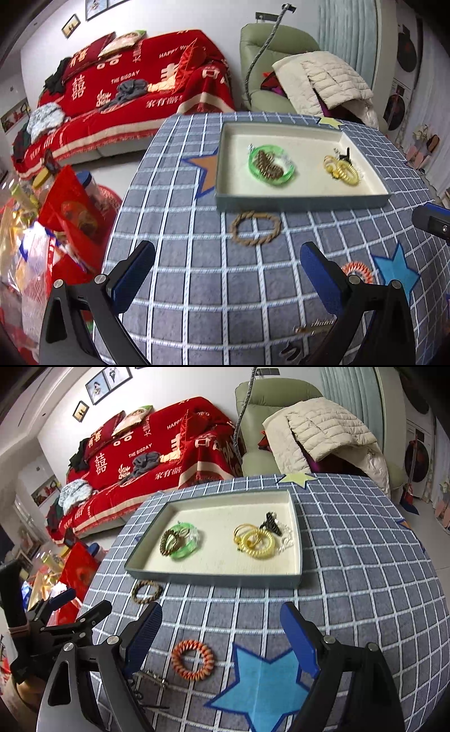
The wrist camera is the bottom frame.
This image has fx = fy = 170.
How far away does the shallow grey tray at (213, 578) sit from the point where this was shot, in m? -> 0.229
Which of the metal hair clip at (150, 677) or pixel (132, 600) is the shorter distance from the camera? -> metal hair clip at (150, 677)
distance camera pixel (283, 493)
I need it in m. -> 0.320
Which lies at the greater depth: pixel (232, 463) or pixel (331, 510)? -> pixel (232, 463)
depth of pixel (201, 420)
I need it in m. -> 0.936
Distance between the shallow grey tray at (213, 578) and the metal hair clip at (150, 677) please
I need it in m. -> 0.166
